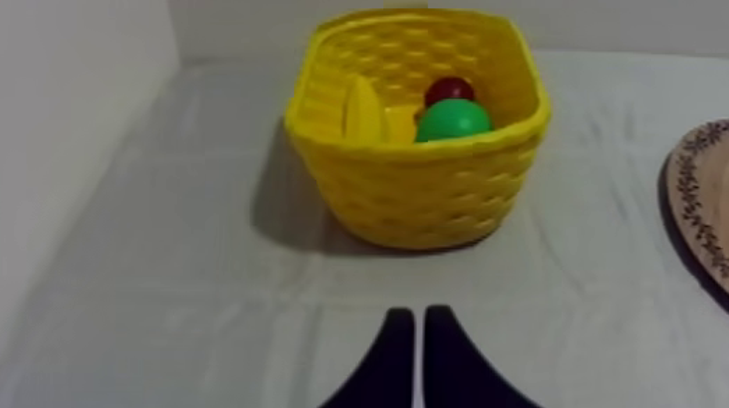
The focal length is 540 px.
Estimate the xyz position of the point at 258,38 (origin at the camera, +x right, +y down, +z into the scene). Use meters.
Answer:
(-0.140, -0.215, 0.673)

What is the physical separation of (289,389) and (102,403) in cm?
13.5

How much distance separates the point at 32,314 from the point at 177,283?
0.447 feet

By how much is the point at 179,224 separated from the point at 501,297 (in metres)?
0.278

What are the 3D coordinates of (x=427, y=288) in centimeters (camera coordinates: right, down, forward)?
(4.4, 6.0, 37.9)

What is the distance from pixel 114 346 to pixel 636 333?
37.0 cm

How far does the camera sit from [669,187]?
40.4 centimetres

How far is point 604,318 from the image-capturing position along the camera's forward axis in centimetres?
33.8

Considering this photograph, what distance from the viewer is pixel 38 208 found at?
0.425 metres

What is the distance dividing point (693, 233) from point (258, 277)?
34.1 centimetres

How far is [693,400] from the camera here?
0.909 ft

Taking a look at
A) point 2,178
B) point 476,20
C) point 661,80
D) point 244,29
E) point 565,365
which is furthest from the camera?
point 244,29

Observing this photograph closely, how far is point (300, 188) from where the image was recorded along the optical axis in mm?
476

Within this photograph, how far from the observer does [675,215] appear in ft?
1.248

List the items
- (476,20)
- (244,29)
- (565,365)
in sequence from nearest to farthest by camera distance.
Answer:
(565,365) → (476,20) → (244,29)

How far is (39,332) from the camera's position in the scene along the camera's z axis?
0.372m

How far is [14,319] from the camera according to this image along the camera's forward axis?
37.3 cm

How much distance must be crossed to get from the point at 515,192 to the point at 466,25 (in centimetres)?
19.3

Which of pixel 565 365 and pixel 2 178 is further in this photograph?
pixel 2 178

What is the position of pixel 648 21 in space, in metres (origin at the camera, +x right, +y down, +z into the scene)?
(0.366, -0.237, 0.600)

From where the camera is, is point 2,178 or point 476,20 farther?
point 476,20

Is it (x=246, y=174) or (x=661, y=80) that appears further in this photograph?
(x=661, y=80)

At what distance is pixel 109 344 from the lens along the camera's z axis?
36.1 cm
